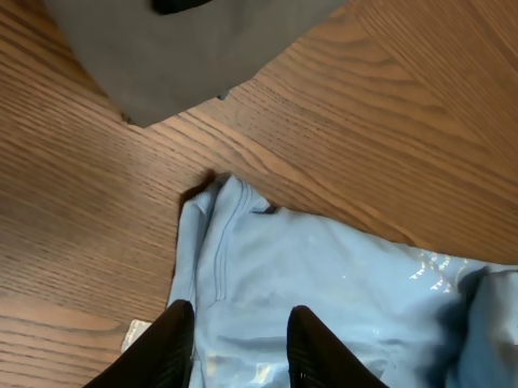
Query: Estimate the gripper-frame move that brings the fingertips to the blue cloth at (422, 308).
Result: Right: 19.5 centimeters, then down: 20.5 centimeters, then forward: 21.5 centimeters
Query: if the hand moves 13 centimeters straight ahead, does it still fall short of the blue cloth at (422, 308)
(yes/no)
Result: Yes
